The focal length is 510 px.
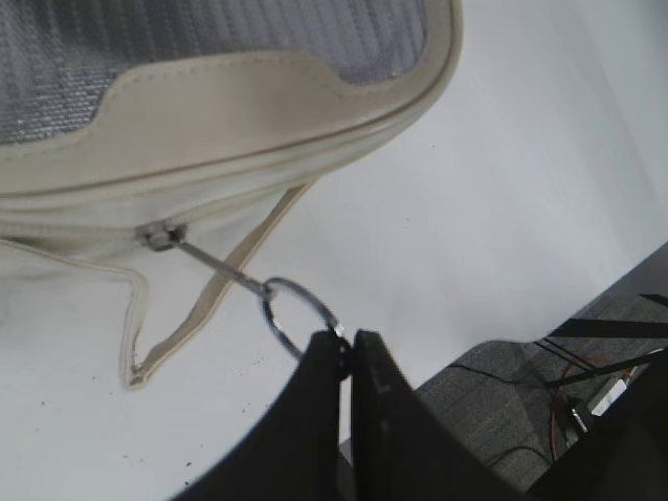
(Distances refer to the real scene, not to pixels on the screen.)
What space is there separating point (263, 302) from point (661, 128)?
0.393 m

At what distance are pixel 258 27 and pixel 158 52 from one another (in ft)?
0.096

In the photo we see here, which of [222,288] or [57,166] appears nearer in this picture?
[57,166]

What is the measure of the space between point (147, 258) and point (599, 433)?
0.358m

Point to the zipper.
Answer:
(162,236)

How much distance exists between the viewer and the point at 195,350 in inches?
10.63

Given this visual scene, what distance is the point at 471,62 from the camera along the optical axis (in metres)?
0.367

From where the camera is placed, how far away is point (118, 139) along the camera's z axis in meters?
0.130

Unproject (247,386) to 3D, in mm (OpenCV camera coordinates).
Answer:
(-46, 73, 280)

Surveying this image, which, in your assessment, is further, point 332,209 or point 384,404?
point 332,209

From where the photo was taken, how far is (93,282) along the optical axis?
0.827ft

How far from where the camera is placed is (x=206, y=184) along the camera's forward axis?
142 mm

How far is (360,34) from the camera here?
160mm

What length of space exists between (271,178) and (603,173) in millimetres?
357

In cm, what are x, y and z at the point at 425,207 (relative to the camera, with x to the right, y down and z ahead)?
(6.1, -2.9, 34.0)

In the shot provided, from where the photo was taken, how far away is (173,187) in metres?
0.137

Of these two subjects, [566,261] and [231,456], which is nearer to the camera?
[231,456]

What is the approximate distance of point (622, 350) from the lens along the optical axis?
1.363 m
